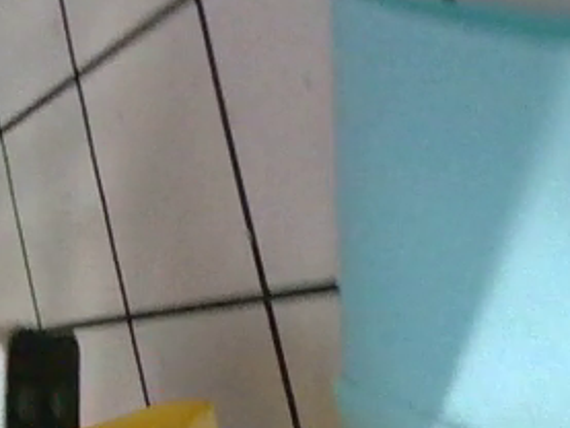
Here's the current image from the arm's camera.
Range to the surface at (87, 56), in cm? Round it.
33 centimetres.
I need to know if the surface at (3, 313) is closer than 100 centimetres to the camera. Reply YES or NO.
YES.
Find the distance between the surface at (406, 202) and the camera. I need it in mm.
199 millimetres.
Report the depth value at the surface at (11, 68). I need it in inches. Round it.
16 inches.
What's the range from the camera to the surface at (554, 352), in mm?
170 millimetres.
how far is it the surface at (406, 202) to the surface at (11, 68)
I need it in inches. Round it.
10 inches.
